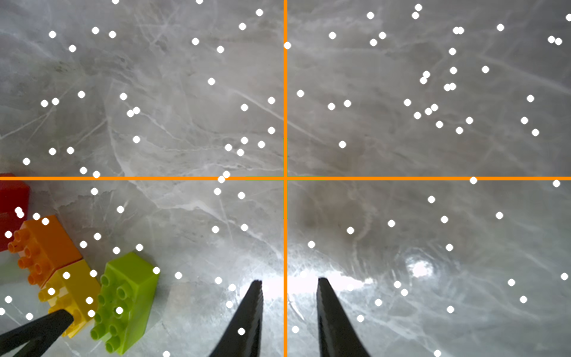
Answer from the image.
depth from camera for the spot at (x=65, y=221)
18.5 cm.
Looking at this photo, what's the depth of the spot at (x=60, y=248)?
17.6 cm.
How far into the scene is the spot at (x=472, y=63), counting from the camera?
9.3 cm.
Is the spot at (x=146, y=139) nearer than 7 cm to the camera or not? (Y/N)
N.
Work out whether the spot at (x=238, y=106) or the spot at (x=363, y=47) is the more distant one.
The spot at (x=238, y=106).
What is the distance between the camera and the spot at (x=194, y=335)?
15.8 cm.
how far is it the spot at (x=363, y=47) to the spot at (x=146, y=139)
15.5 cm.
